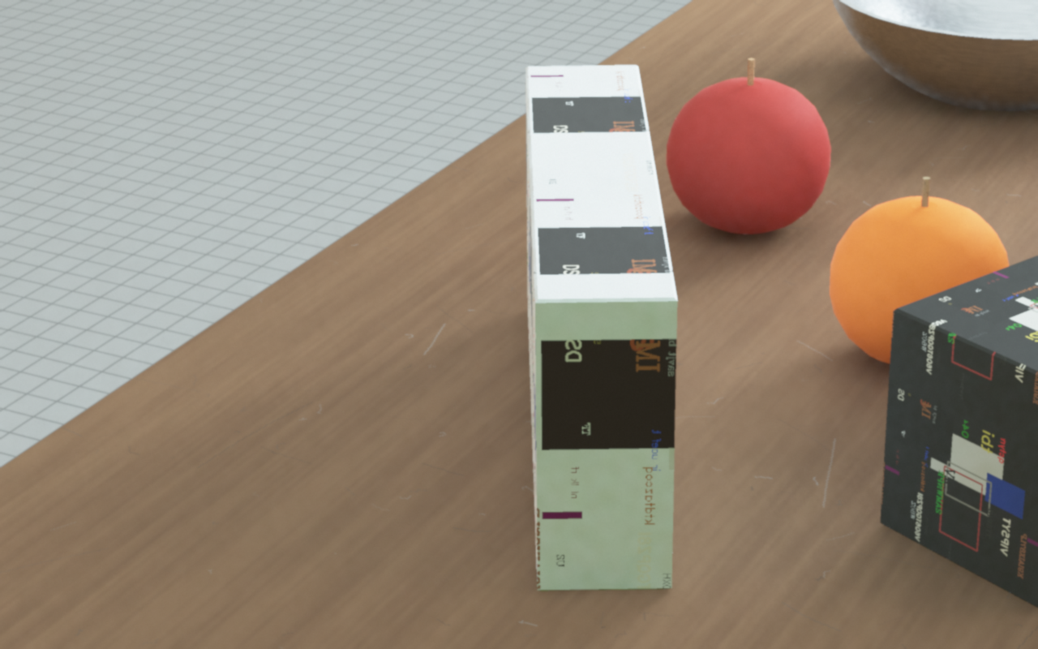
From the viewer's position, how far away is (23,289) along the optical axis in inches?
97.07

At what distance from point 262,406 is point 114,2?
2601 millimetres

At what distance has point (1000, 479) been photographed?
0.695 m

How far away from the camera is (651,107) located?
108.0 cm

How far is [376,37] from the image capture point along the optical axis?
318.3 cm

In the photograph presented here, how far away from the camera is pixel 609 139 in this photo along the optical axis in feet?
2.564

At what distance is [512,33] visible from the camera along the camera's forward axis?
3.193 metres

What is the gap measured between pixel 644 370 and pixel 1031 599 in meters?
0.132

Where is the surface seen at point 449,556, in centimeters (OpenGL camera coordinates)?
(-2.1, -7.0, -72.8)

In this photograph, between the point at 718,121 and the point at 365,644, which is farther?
the point at 718,121

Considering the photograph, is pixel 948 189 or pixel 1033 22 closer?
pixel 948 189

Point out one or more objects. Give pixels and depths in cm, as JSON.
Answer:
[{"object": "box", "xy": [598, 333], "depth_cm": 67.4}]

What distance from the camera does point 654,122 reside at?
1.062 meters

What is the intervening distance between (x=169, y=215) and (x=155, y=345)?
12.98 inches

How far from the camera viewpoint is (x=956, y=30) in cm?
114.3

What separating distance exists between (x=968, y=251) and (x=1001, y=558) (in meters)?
0.141

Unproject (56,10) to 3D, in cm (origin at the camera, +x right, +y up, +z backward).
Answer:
(-62.8, 42.5, -330.0)
